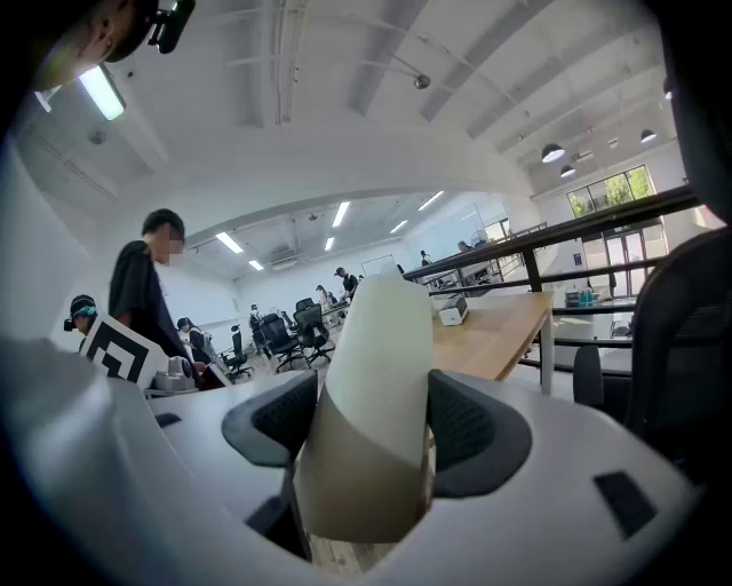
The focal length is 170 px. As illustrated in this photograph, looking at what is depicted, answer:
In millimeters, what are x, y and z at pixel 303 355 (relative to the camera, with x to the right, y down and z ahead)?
(-1387, 1415, 3461)

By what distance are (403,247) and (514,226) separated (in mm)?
3747

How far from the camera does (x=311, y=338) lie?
2.783 meters

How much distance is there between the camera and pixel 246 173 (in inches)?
59.62

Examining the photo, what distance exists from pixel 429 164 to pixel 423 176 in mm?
378

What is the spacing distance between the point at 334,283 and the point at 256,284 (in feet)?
9.373

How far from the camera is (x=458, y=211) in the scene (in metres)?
4.682

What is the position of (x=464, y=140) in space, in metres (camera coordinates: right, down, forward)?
(2.173, -3.359, 2.847)

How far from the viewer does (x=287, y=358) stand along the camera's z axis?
3347mm

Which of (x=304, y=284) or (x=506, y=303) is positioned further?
(x=304, y=284)

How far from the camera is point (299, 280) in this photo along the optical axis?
5.934 metres

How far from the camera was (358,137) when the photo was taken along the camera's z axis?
2.005 meters

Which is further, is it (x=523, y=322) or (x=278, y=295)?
(x=278, y=295)

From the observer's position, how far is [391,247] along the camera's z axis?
20.670ft

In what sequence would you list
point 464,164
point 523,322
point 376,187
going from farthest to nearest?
point 464,164
point 376,187
point 523,322

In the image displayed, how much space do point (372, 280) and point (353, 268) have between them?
245.64 inches

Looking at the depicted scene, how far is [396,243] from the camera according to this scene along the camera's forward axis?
249.84 inches
